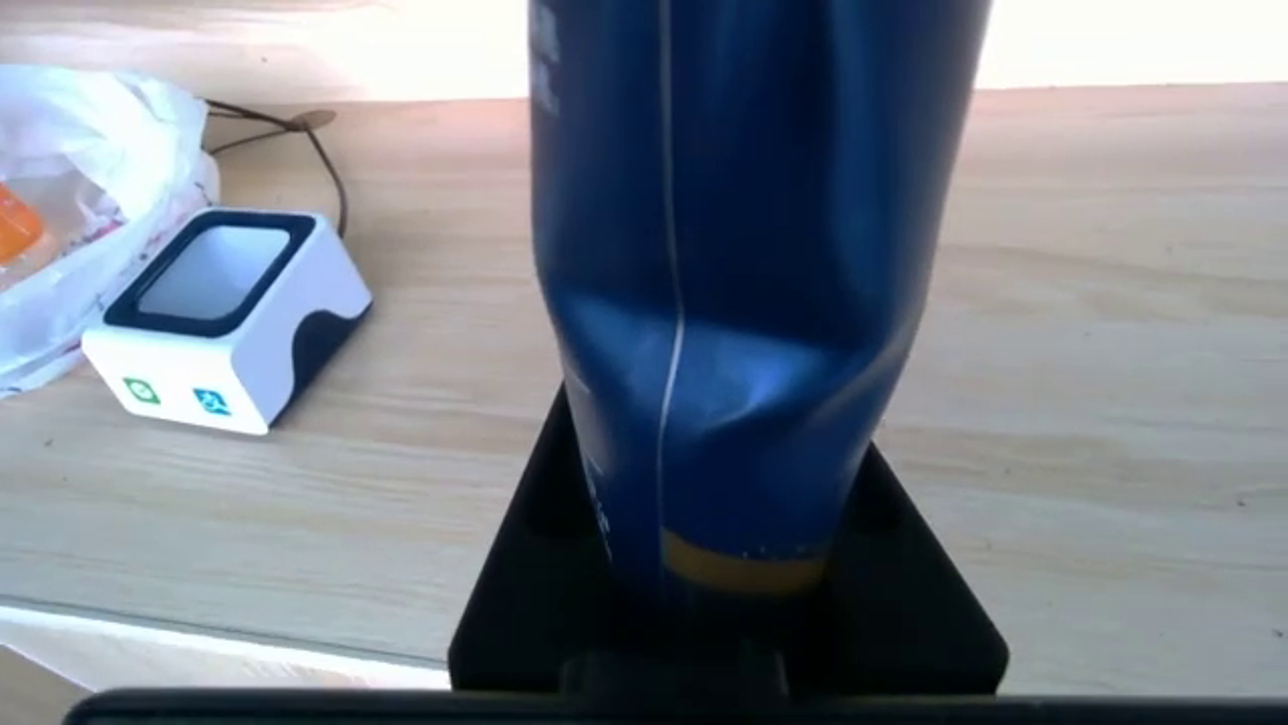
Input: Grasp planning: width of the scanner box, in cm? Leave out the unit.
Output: 14.4
